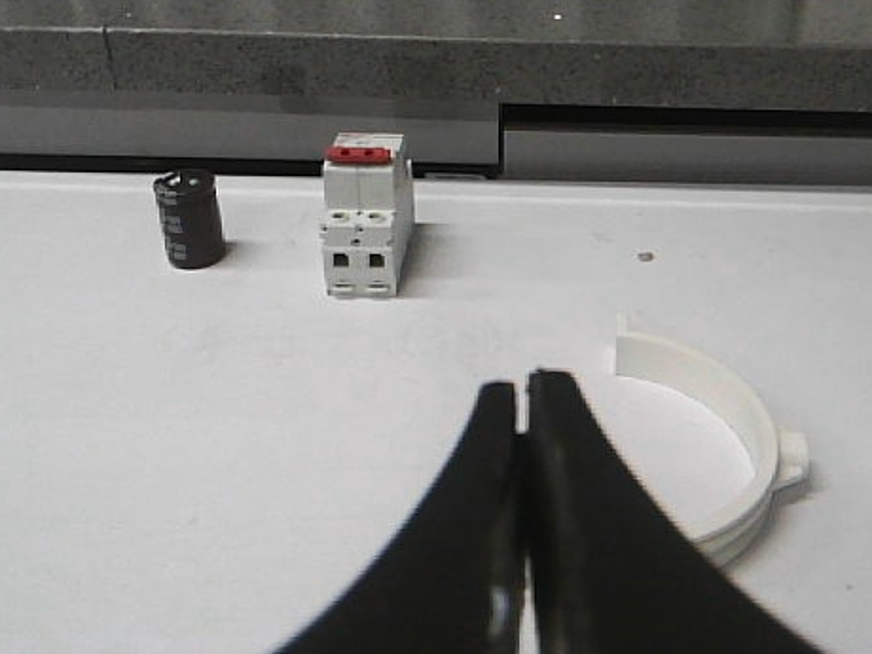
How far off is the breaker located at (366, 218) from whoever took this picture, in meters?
0.456
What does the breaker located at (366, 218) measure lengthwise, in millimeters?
83
